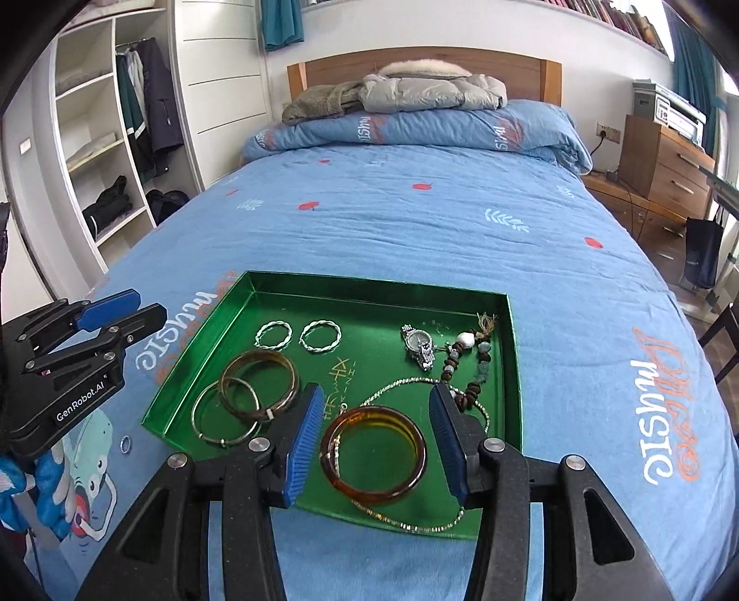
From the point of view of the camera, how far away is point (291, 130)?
1.055m

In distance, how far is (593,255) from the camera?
374 mm

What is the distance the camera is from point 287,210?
54.4 centimetres

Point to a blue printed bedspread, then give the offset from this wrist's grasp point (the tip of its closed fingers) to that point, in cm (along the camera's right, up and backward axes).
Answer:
(416, 222), offset (6.6, 19.2, -32.8)

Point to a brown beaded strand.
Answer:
[467, 370]

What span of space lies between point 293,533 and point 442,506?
0.105 metres

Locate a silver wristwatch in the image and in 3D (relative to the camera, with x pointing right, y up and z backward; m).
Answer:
(418, 349), at (0.036, -0.030, -0.244)

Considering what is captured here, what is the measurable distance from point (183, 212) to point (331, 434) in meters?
0.884

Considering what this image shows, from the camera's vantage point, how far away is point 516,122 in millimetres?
823

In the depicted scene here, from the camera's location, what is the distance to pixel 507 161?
0.812 meters

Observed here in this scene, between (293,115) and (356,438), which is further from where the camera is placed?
(293,115)

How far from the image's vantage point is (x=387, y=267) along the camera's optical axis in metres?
0.362

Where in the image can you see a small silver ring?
[126,445]

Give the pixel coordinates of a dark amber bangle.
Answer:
(259,386)

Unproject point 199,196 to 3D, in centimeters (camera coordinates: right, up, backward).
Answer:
(-64.0, 42.9, -82.0)

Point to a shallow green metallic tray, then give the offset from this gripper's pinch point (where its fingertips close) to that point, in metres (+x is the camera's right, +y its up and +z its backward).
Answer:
[370, 289], offset (-0.008, 0.063, -0.168)

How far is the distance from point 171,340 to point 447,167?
780 mm

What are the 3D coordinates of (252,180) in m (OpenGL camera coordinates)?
(-0.404, 0.438, -0.792)

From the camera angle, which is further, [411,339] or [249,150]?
[249,150]

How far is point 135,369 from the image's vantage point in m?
0.260

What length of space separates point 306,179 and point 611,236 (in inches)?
30.55

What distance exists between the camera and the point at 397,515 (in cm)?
15.8

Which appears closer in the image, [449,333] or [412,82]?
[449,333]
